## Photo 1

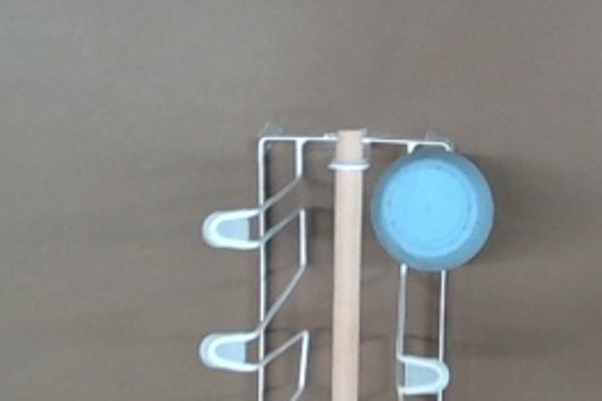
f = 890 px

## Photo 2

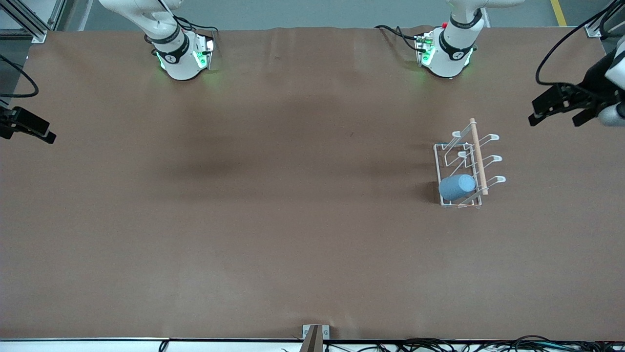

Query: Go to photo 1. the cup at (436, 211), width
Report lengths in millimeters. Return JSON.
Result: {"result_mm": 66}
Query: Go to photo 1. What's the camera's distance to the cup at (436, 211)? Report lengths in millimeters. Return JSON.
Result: {"result_mm": 470}
